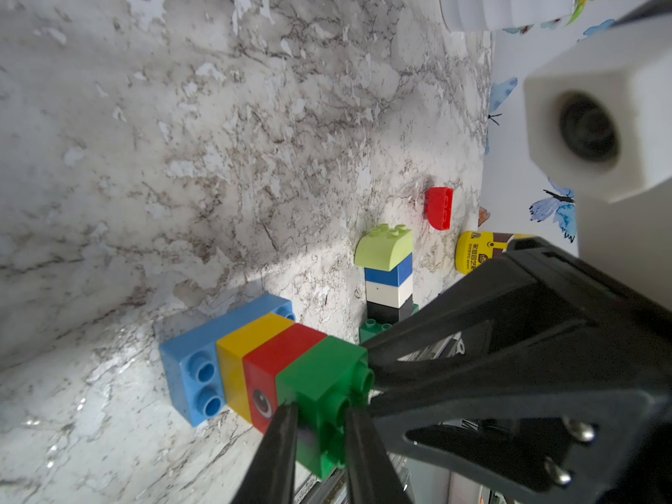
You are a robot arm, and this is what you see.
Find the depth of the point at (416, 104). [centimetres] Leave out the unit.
30.5

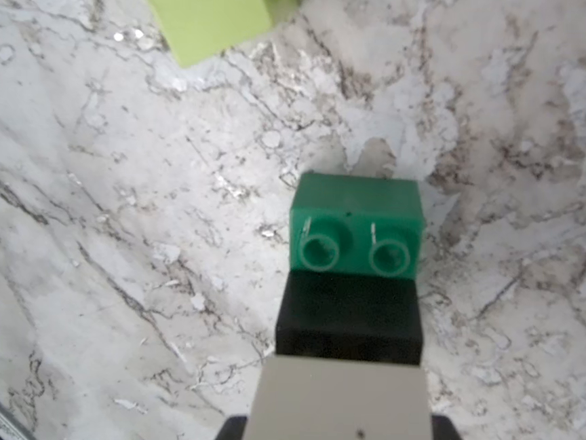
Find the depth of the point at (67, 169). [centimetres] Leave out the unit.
13.4

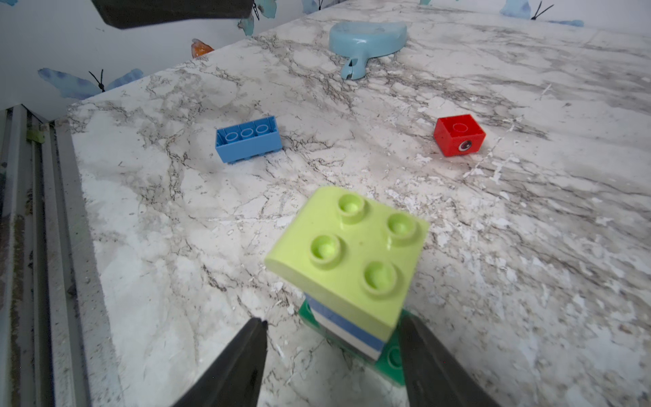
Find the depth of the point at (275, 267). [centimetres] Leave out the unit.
7.4

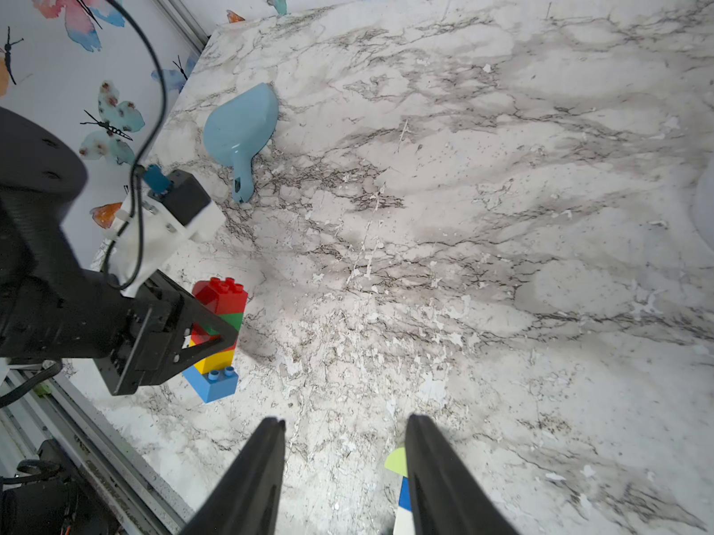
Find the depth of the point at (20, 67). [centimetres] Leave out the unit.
44.4

